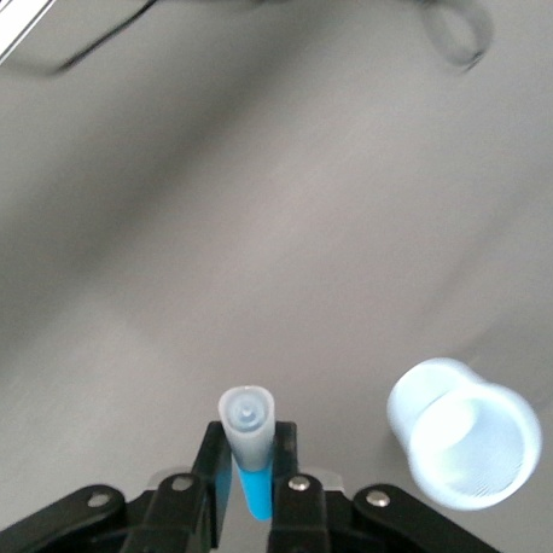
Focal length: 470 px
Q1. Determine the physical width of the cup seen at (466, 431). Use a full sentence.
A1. To fit around the cup seen at (466, 431), the fingers should spread 13 centimeters.

